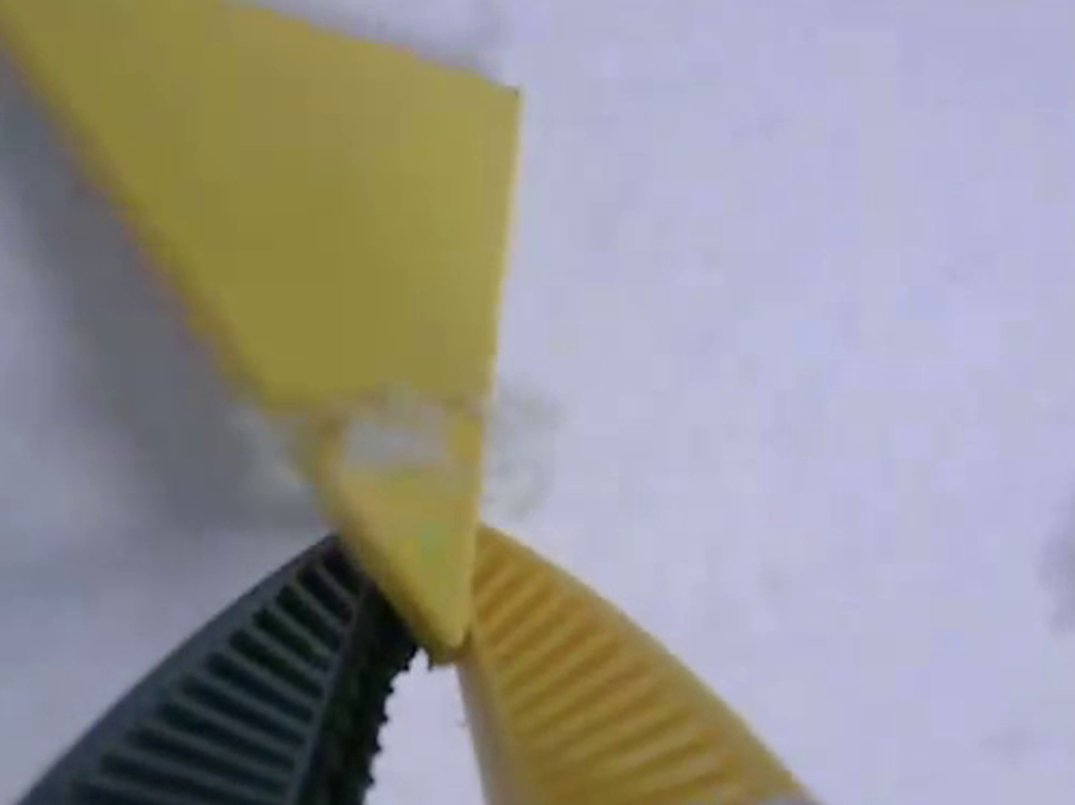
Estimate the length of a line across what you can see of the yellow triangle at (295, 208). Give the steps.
True size ≈ 4.5 cm
Opposite edges: (181, 289), (481, 80)
Apparent size = √((481 − 181)² + (289 − 80)²) = 366 px
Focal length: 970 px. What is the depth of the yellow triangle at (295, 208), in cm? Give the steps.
Depth = focal length × true size / apparent size = 970 × 4.5 / 366 = 11.9 cm
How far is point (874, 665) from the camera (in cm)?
14.4
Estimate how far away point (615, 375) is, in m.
0.133
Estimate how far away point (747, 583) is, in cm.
13.9
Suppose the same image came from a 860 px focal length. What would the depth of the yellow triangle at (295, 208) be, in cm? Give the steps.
Depth = focal length × true size / apparent size = 860 × 4.5 / 366 = 10.6 cm
